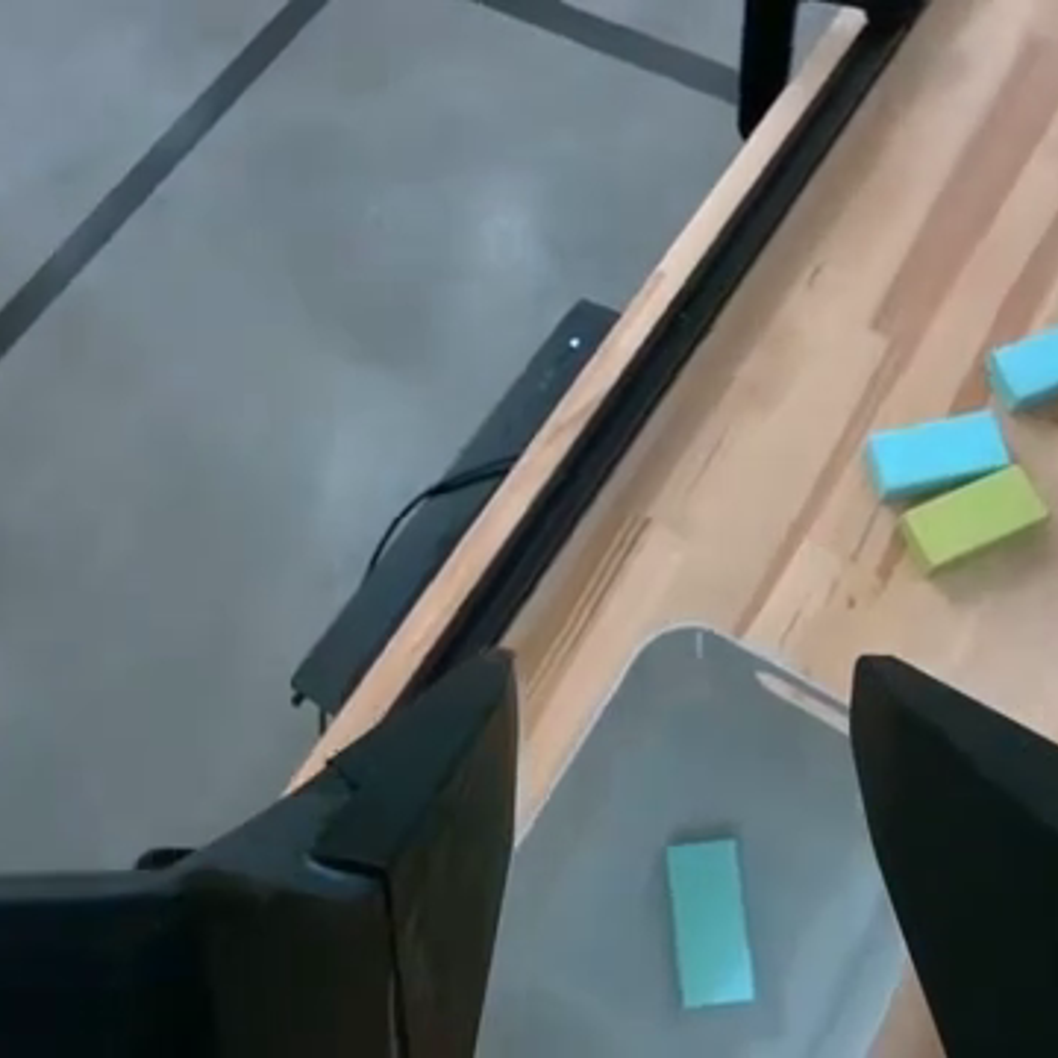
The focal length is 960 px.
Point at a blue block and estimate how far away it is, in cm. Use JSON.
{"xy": [930, 456], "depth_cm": 44.7}
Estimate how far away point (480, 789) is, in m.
0.085
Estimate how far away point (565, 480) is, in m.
0.464
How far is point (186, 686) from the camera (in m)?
1.366
